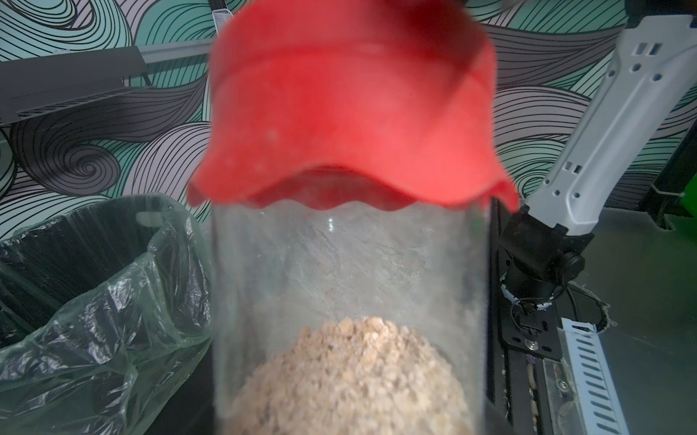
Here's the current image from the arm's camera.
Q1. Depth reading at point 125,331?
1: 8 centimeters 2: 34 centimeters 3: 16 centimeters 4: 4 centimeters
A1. 3

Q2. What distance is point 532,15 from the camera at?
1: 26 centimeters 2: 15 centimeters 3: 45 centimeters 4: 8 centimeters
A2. 3

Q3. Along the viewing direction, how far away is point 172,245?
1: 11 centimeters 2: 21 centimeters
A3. 2

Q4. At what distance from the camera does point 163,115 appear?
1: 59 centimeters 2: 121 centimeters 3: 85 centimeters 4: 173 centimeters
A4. 1

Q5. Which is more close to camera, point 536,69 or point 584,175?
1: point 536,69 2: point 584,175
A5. 2

